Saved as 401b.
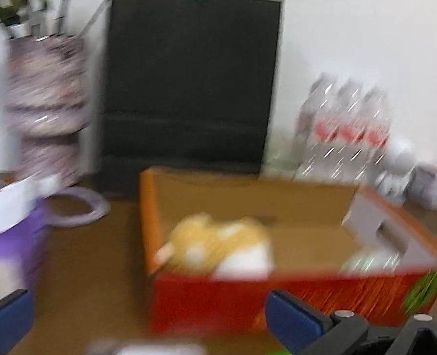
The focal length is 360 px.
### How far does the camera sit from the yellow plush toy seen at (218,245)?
35.6 cm

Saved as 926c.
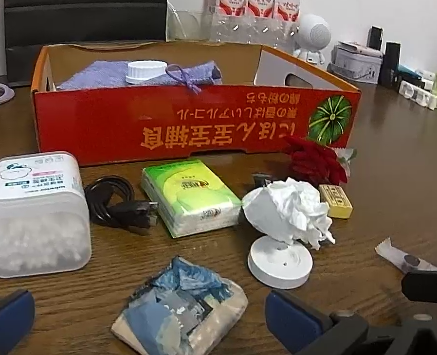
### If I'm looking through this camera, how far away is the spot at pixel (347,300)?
20.8 cm

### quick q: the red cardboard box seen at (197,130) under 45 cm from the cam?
yes

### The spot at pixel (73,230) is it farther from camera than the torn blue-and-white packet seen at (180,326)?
yes

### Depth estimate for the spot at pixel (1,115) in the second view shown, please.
39.3 cm

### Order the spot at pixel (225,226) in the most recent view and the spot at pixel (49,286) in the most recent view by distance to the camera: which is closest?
the spot at pixel (49,286) in the most recent view

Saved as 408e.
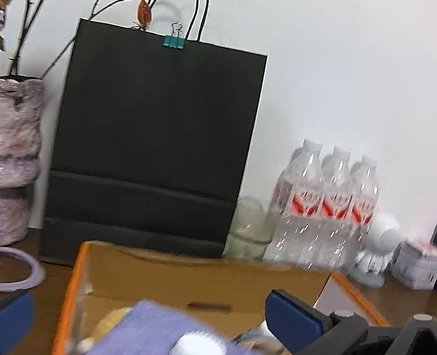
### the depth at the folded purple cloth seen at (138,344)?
25.3 cm

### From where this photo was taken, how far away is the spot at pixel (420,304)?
61.0 cm

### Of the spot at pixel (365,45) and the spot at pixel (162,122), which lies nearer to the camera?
the spot at pixel (162,122)

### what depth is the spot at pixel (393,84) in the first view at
71.5 cm

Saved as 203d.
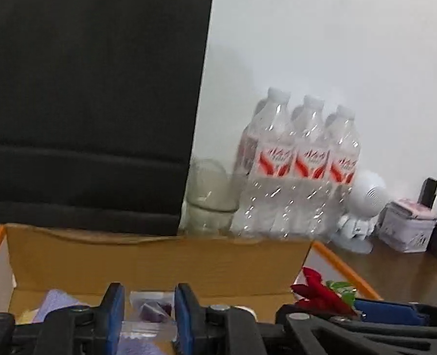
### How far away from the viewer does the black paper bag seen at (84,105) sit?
35.9 cm

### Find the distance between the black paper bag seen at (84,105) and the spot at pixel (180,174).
13.0 cm

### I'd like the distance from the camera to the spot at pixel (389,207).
67.3 cm

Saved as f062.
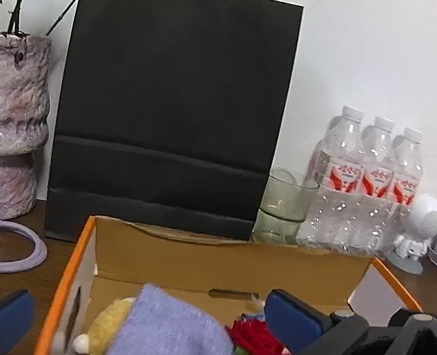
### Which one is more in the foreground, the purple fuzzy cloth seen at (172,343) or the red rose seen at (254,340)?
the purple fuzzy cloth

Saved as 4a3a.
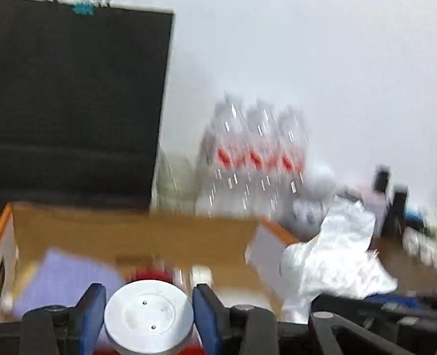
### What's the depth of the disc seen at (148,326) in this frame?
12.8 cm

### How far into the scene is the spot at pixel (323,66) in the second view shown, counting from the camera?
84.0 cm

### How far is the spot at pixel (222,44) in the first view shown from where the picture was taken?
51.5 cm

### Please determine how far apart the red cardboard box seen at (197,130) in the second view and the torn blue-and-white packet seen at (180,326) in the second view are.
20.1 cm

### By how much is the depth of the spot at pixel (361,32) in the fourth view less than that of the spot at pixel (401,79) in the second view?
24.6 cm

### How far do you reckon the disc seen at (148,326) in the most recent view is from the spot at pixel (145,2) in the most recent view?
54.5 cm

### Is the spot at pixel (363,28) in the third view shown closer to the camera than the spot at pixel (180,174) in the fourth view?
no

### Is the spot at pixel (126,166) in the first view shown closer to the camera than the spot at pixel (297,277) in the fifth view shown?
no

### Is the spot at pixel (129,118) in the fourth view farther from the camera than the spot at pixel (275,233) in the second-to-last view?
no

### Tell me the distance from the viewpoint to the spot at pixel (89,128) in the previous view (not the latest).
39.0 cm

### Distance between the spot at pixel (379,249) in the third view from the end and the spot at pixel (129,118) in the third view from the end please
51.2 cm

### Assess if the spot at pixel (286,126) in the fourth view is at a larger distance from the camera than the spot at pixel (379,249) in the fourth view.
no

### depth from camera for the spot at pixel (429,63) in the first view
71.7 cm

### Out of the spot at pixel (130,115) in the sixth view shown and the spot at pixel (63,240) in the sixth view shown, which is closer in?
the spot at pixel (63,240) in the sixth view shown

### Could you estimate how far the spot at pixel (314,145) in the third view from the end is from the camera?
53.3 cm

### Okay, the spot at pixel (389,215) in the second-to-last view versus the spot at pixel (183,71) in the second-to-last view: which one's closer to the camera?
the spot at pixel (183,71) in the second-to-last view

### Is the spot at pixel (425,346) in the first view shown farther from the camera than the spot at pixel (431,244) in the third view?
no

